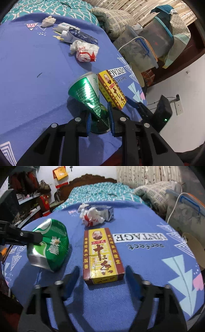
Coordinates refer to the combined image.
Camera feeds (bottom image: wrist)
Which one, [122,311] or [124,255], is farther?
[124,255]

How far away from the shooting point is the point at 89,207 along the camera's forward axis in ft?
0.907

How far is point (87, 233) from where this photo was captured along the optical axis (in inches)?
6.79

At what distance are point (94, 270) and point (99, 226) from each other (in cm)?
17.5

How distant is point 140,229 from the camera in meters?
0.220

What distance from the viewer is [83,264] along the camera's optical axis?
0.379ft

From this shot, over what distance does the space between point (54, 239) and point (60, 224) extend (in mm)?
37

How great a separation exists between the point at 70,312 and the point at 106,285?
2.87 inches

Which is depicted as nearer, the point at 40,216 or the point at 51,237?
the point at 51,237

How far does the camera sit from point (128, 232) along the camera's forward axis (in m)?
0.210

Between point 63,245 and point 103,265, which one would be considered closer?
point 103,265

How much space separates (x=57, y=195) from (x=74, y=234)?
2.194m

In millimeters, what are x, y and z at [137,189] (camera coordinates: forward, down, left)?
(535, -556, -336)

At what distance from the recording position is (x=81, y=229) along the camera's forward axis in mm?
243

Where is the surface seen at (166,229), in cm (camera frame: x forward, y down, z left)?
(22.4, -7.2, -24.8)

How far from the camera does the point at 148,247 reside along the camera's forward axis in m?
0.163

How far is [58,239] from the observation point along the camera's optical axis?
0.455ft
